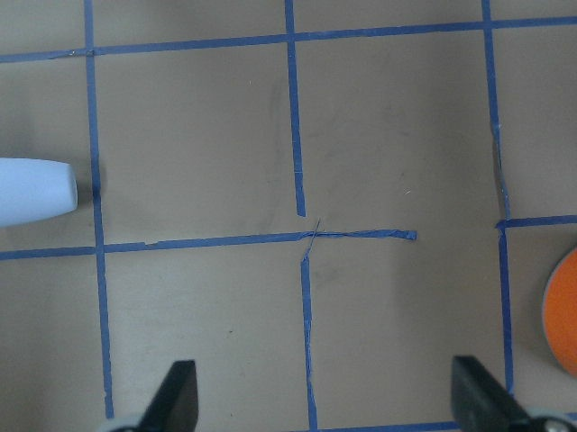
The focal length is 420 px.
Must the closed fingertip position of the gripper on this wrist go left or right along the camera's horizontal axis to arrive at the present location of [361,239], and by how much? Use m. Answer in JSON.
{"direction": "right", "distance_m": 0.074}

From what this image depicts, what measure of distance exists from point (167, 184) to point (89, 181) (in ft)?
0.31

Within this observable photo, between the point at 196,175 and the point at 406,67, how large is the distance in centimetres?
28.3

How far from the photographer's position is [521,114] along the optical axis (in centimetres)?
50.1

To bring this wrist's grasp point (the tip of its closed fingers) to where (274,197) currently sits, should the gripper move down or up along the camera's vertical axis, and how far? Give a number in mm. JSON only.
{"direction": "up", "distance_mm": 80}

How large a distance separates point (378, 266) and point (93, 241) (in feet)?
1.13

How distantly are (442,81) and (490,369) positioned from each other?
352 millimetres

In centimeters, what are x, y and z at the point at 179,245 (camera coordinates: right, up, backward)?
(-13.3, -3.5, -50.6)

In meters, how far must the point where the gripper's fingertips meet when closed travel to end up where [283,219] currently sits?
0.35

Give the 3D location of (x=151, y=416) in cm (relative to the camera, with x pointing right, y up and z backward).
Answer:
(-3.7, -5.3, -11.1)

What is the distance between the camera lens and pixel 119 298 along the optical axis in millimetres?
507

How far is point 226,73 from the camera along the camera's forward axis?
1.655ft

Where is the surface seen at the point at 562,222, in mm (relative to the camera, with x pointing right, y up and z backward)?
(326, -8, -501)

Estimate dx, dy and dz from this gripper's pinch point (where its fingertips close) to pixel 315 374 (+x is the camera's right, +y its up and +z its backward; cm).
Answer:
(1.9, -13.4, -34.5)

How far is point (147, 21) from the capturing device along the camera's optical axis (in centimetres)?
50.5

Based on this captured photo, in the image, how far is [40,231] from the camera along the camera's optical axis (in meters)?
0.51

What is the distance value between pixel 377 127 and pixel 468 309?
24.5 centimetres

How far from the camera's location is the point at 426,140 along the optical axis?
19.79 inches

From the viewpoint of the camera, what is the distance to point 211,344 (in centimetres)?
50.7

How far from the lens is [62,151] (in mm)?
507

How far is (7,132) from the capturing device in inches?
19.94

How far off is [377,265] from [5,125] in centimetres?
48.1
